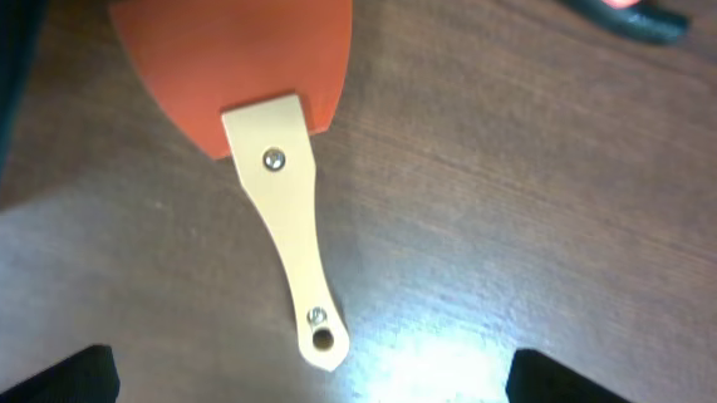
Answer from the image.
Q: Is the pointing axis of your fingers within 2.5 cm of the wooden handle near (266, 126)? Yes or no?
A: No.
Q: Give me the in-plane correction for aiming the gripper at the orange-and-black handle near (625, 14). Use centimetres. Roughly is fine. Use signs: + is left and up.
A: [-13, 8]
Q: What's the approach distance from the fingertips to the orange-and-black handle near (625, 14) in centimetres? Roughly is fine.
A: 12
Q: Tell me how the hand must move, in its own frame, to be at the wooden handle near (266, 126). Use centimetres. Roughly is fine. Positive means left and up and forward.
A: [2, 4, 10]
